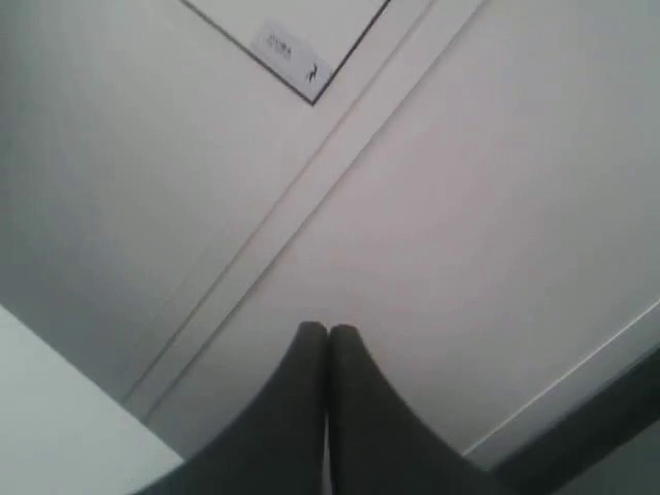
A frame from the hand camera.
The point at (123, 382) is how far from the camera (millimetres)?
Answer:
1214 mm
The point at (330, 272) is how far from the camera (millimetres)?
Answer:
1016 mm
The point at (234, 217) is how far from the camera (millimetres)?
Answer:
1018 mm
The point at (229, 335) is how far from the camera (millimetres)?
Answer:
1114 mm
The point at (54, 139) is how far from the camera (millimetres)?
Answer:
1025 mm
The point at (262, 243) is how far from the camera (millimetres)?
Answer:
1030 mm
